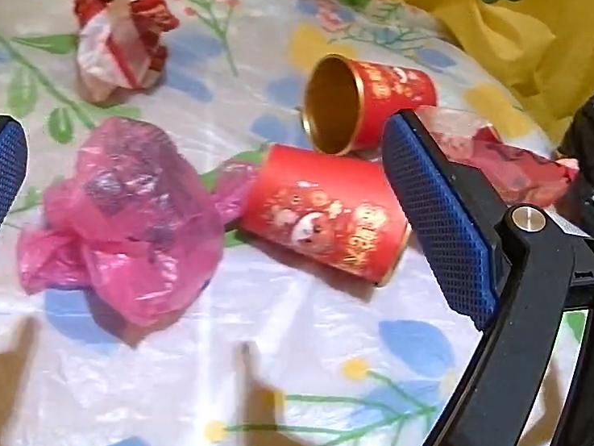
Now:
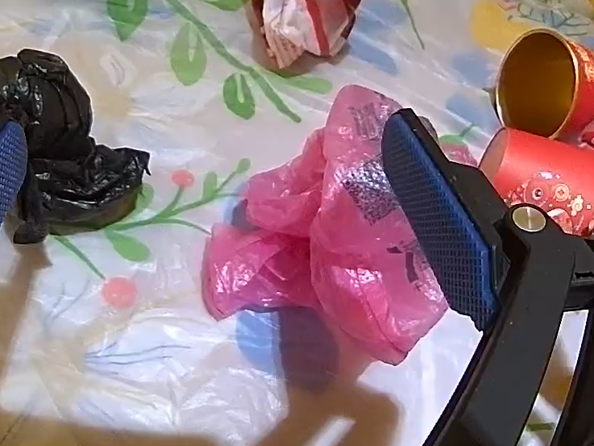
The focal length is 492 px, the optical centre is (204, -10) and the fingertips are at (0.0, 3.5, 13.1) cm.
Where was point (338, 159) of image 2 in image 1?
[85, 171]
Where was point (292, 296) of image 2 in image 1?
[79, 276]
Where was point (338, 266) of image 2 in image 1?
[100, 251]
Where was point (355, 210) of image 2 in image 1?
[95, 206]
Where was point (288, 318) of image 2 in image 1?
[84, 296]
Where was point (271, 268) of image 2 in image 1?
[62, 256]
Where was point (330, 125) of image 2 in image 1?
[84, 146]
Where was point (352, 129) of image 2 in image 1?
[100, 149]
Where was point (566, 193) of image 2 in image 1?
[323, 199]
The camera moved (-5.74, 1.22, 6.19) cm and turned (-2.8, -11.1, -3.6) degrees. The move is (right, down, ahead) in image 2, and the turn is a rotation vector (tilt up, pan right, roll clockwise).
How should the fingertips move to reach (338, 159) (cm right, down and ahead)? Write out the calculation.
In image 1: (85, 171)
Lens distortion: too large to triangulate
Depth ≈ 14.1 cm
Right of the camera ≈ 4.1 cm
Down from the camera ≈ 5.2 cm
Offset = (right, down, depth) - fingertips = (4.1, 5.2, 14.1) - (0.0, 3.5, 13.1) = (4.1, 1.7, 1.0) cm
Would closing now pinch that exact spot? no
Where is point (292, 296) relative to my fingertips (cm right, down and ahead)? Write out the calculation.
In image 1: (79, 276)
Lens distortion: too large to triangulate
Depth ≈ 14.7 cm
Right of the camera ≈ 3.1 cm
Down from the camera ≈ 10.8 cm
Offset = (right, down, depth) - fingertips = (3.1, 10.8, 14.7) - (0.0, 3.5, 13.1) = (3.1, 7.3, 1.6) cm
Would closing now pinch that exact spot? no
